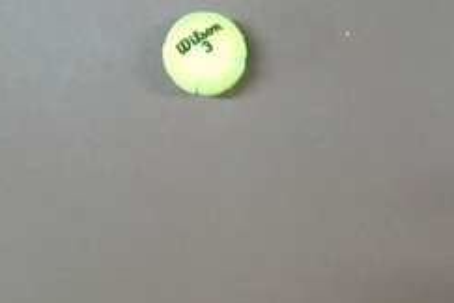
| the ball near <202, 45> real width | 0.067m |
